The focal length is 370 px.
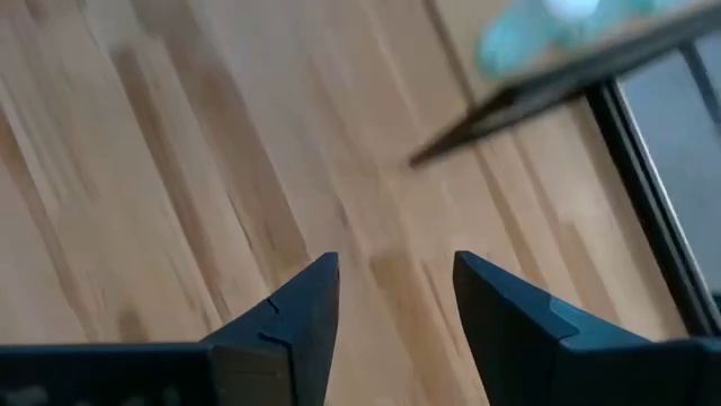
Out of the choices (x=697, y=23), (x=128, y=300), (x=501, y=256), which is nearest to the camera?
(x=697, y=23)

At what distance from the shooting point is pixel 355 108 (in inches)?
13.08

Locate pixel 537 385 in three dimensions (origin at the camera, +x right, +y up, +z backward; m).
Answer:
(0.031, -0.033, -0.065)

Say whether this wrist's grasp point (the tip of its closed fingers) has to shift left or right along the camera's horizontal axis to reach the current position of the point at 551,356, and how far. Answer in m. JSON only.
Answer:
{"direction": "right", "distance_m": 0.020}

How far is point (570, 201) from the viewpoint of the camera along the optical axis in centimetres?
36.1

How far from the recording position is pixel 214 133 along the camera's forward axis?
0.31 m

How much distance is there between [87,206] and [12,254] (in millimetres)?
62

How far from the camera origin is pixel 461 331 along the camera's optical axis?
33.4 cm

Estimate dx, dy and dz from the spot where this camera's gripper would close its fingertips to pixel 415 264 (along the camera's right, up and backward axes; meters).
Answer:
(0.033, -0.037, -0.222)

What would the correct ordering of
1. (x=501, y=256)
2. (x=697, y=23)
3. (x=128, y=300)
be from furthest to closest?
1. (x=501, y=256)
2. (x=128, y=300)
3. (x=697, y=23)

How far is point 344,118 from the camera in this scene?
33.0 cm

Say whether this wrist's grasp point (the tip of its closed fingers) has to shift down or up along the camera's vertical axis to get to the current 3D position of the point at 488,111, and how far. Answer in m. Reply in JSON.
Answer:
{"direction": "up", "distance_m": 0.065}

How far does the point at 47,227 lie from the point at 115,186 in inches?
2.27

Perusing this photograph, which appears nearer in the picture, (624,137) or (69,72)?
(69,72)

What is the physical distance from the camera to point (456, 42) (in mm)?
353

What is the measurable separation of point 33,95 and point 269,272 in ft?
0.78

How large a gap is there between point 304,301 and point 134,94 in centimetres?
31.3

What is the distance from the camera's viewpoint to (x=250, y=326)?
0.206 ft

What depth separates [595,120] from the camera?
1.220 ft

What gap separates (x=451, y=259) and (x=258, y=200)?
181mm

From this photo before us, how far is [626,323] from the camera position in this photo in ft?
1.19

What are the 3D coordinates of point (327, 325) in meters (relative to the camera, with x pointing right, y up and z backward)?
(-0.009, -0.028, -0.083)

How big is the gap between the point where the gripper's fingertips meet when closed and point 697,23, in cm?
20.4

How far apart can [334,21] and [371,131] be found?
0.351ft

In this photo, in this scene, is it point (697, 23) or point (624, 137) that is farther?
point (624, 137)

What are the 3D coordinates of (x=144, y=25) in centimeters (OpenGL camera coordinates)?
(-19.0, 15.1, -30.7)

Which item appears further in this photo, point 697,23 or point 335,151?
point 335,151
